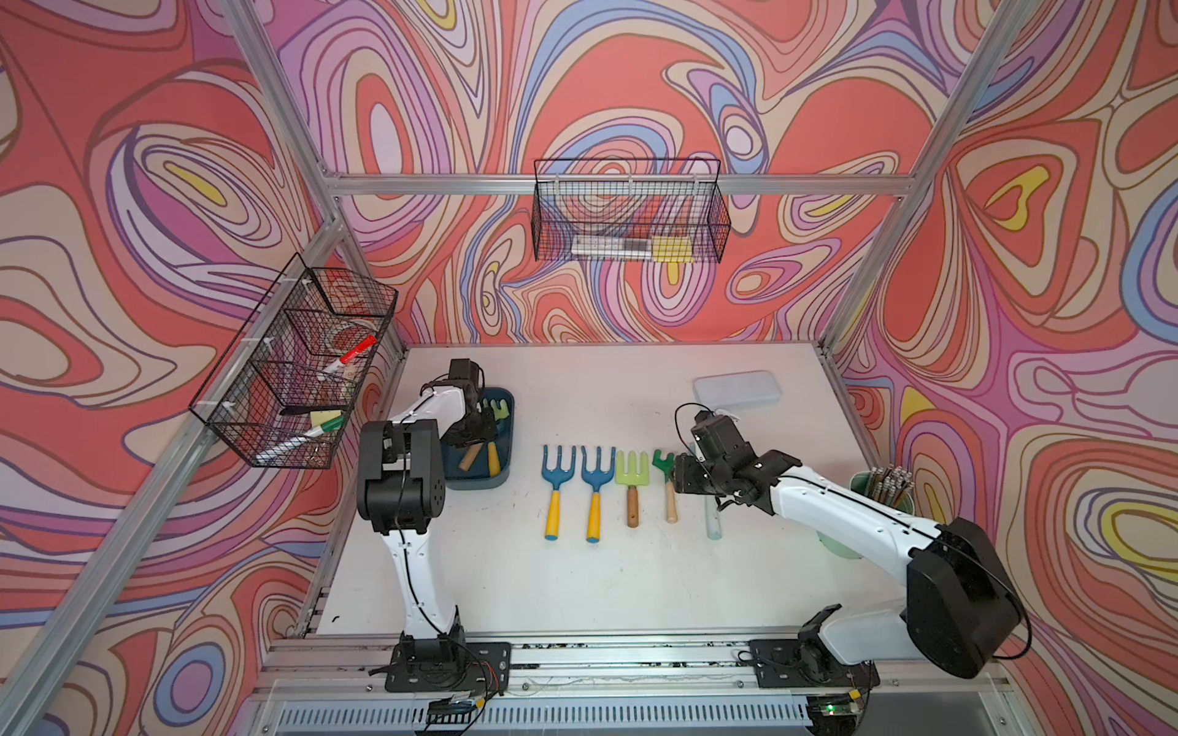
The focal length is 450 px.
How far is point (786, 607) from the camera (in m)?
0.829
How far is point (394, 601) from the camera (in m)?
0.618
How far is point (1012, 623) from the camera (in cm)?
44.1
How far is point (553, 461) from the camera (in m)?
1.000
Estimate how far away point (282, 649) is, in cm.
78.9
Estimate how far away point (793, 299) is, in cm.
116.6
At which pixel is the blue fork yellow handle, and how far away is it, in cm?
(596, 477), 97.7 cm
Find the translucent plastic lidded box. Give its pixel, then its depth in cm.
(732, 389), 110.6 cm
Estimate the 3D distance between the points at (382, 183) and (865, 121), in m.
0.953
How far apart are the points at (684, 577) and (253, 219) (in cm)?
97.8
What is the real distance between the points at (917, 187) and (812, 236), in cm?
20.3
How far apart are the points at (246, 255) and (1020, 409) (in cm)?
124.9
